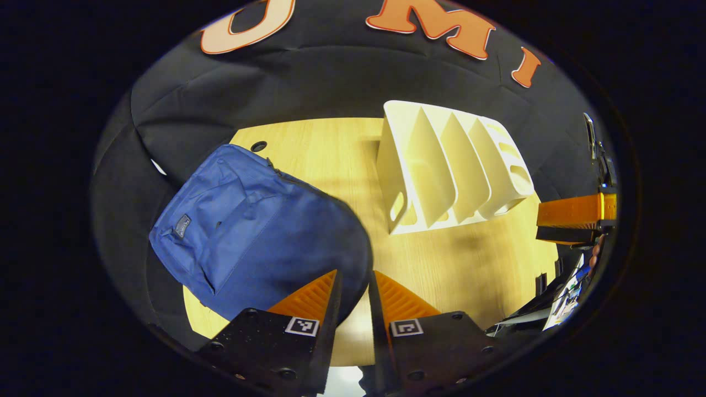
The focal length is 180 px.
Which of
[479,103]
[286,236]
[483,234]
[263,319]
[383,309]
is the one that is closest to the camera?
[263,319]

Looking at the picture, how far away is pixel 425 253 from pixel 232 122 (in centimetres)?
75.4

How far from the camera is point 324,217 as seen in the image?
0.905 feet

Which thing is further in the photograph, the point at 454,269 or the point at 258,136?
the point at 258,136

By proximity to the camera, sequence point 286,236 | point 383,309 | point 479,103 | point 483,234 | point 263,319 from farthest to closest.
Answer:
point 479,103 > point 483,234 > point 286,236 > point 383,309 > point 263,319

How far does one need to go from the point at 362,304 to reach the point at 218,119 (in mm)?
761

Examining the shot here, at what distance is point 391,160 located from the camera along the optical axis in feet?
1.006

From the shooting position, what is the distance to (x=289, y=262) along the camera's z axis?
0.233 meters

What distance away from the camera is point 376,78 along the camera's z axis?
1.252ft

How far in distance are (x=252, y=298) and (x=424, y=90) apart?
719 mm

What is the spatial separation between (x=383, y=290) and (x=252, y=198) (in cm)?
25.9

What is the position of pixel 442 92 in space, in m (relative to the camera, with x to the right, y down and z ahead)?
(0.297, -0.416, 0.412)

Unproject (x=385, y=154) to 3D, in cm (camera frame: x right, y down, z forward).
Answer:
(6.9, -11.5, 34.3)

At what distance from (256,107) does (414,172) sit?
0.546 metres

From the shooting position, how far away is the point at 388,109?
0.306 m

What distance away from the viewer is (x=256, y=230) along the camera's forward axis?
0.245 metres

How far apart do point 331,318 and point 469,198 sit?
355 millimetres

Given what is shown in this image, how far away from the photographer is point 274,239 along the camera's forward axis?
9.67 inches

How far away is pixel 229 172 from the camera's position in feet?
0.890

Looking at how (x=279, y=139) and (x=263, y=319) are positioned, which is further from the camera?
(x=279, y=139)

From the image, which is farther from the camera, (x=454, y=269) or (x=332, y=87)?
(x=332, y=87)

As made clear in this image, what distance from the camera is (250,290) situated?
200 mm

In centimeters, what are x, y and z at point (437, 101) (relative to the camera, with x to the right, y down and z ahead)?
(29.5, -40.2, 45.5)
